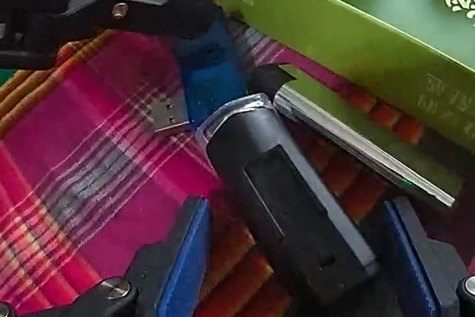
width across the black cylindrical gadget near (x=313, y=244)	23 mm
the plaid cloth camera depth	132 mm
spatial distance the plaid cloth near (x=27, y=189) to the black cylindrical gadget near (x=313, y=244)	108 mm
